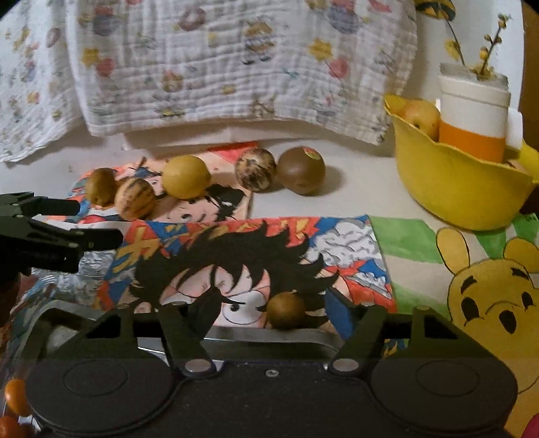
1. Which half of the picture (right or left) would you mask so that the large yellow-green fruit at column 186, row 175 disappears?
Left
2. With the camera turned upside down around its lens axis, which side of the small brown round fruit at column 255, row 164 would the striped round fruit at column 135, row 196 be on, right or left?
Right
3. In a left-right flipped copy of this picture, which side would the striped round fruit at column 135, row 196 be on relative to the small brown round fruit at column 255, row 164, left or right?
Right
